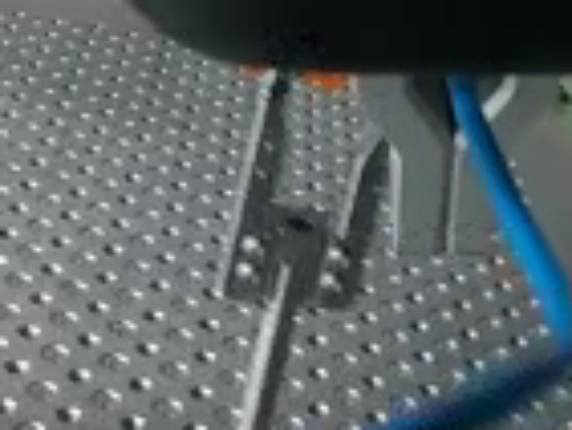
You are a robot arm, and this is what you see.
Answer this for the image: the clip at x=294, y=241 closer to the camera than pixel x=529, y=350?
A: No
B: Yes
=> B: Yes
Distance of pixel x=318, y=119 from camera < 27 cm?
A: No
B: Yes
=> A: No
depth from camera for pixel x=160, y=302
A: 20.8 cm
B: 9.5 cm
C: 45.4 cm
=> C: 45.4 cm
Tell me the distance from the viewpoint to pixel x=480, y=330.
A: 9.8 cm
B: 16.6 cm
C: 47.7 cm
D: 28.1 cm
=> C: 47.7 cm
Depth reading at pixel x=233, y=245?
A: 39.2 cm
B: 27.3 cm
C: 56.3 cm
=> B: 27.3 cm
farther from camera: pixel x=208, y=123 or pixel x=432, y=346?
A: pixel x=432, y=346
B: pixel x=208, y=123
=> B: pixel x=208, y=123
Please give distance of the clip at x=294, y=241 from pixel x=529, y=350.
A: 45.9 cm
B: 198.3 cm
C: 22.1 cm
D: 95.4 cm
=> C: 22.1 cm
